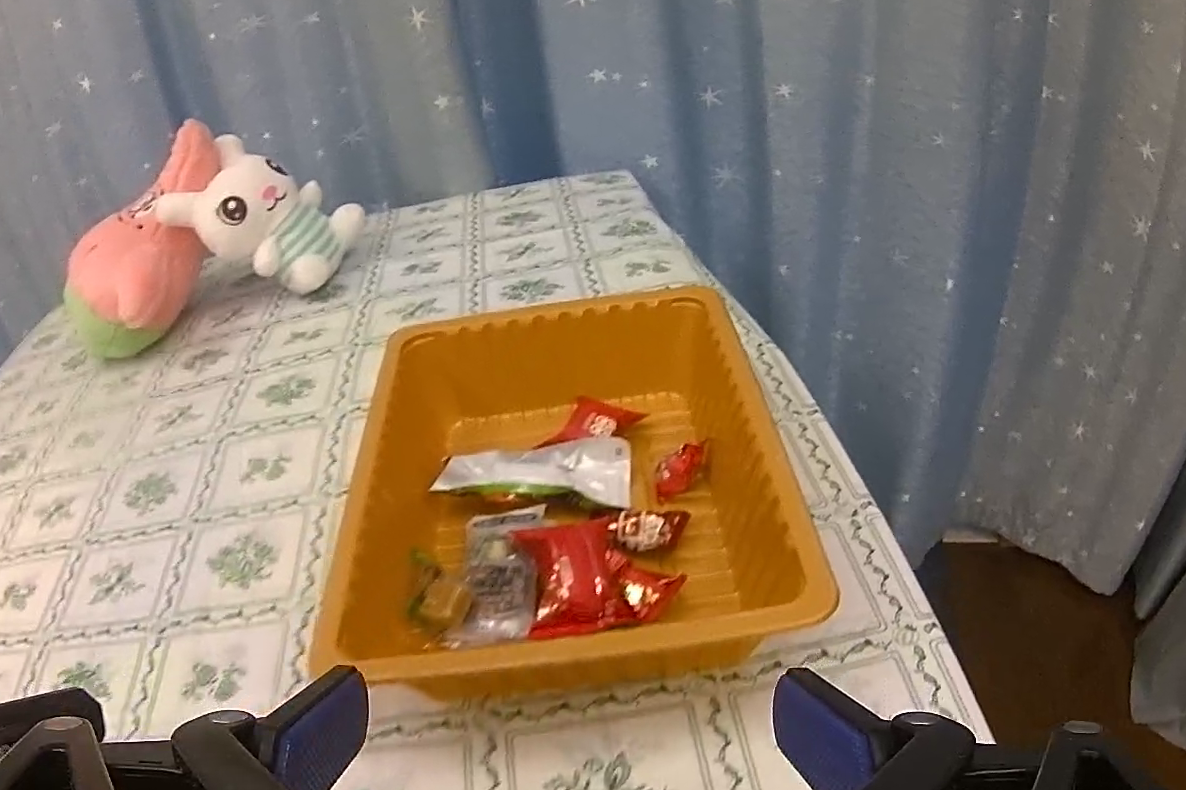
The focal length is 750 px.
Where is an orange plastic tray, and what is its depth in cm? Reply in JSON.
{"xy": [414, 448], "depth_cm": 43.5}
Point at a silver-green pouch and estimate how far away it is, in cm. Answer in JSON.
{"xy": [544, 470], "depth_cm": 41.6}
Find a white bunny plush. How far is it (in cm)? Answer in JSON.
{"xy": [264, 218], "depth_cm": 62.7}
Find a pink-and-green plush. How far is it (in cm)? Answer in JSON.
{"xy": [129, 273], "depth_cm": 57.9}
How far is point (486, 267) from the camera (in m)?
0.67
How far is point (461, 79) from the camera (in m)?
0.74
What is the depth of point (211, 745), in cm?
8.2
